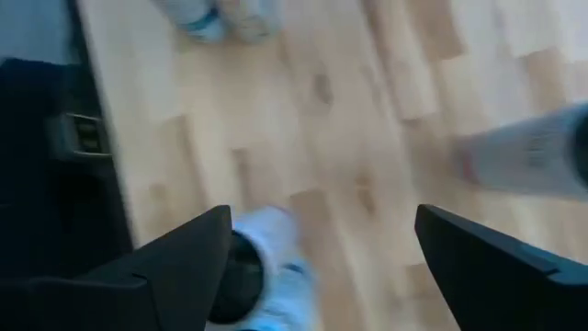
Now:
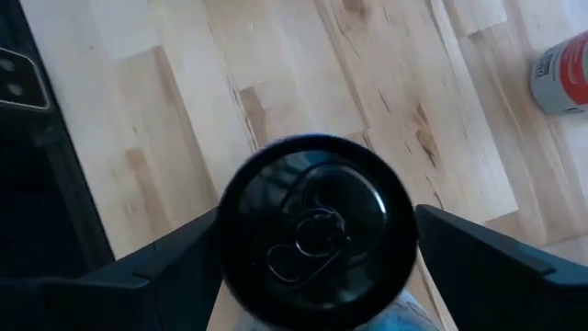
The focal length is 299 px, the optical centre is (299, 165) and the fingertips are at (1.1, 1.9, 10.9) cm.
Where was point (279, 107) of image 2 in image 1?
[260, 164]
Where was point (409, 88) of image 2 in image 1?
[357, 158]
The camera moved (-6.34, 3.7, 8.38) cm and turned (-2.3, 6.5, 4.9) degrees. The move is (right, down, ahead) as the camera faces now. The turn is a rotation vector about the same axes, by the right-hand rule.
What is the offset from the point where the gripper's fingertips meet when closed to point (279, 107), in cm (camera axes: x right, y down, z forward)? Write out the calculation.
Same point in image 1: (260, 164)
Lens distortion: small
Corrected for the turn = (260, 164) rotated by (2.3, -6.5, -4.9) degrees = (224, 157)
Parallax in x = 224 - 279 = -55 px
Pixels from centre = 224 - 299 = -75 px
Depth = (focal length · move right - pixels from centre · move ahead) / parallax = (299 · (-6.34) - (-75) · 8.38) / (-55) = (-1895.66 - (-628.5)) / (-55) = -1267.16 / (-55) = 23.0 cm
Right of the camera = (x - centre x) · depth / focal length = (279 - 299) · 23.0 / 299 = -1.5 cm
Down from the camera = (y - centre y) · depth / focal length = (107 - 165) · 23.0 / 299 = -4.5 cm
From the fingertips = (right, down, depth) - fingertips = (-1.5, -4.5, 23.0) - (1.1, 1.9, 10.9) = (-2.6, -6.4, 12.1) cm
Is that point where the fingertips would close? no
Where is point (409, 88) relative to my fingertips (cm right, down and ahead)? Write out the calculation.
Same point in image 1: (357, 158)
Lens distortion: small
Corrected for the turn = (357, 158) rotated by (2.3, -6.5, -4.9) degrees = (321, 143)
Parallax in x = 321 - 409 = -88 px
Pixels from centre = 321 - 299 = 22 px
Depth = (focal length · move right - pixels from centre · move ahead) / parallax = (299 · (-6.34) - 22 · 8.38) / (-88) = (-1895.66 - 184.36) / (-88) = -2080.02 / (-88) = 23.6 cm
Right of the camera = (x - centre x) · depth / focal length = (409 - 299) · 23.6 / 299 = 8.7 cm
Down from the camera = (y - centre y) · depth / focal length = (88 - 165) · 23.6 / 299 = -6.1 cm
From the fingertips = (right, down, depth) - fingertips = (8.7, -6.1, 23.6) - (1.1, 1.9, 10.9) = (7.6, -8.0, 12.7) cm
Is that point where the fingertips would close? no
